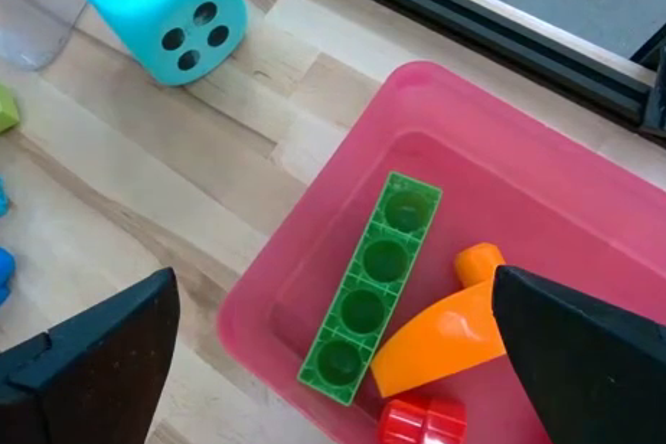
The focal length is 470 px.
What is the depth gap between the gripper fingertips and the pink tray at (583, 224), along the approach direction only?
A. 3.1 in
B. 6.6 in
B.
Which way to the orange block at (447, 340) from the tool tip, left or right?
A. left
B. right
B.
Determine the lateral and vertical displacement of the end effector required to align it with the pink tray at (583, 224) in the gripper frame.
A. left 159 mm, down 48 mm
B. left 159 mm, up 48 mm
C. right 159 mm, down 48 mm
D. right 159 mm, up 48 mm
C.
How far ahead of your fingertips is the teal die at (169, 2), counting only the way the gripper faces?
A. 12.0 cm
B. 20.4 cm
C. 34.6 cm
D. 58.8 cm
B.
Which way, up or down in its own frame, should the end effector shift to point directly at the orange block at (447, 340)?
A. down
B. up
A.
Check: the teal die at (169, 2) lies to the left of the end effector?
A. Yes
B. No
A.
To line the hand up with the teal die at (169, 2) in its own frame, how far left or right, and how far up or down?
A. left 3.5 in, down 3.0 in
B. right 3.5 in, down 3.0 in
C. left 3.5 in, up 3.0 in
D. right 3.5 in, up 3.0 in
C.
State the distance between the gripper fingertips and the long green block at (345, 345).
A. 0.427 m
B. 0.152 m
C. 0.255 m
B.
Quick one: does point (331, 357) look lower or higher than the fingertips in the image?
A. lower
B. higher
A.
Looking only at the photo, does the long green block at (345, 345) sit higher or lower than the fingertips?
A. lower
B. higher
A.
